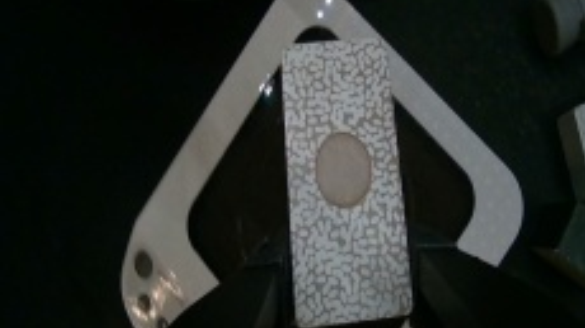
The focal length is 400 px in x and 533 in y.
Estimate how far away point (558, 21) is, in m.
0.199
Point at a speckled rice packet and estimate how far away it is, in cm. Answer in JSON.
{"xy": [339, 181], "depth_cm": 12.3}
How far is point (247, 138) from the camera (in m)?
0.229
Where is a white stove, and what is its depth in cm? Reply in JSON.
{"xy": [217, 202], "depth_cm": 23.2}
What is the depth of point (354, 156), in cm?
12.5
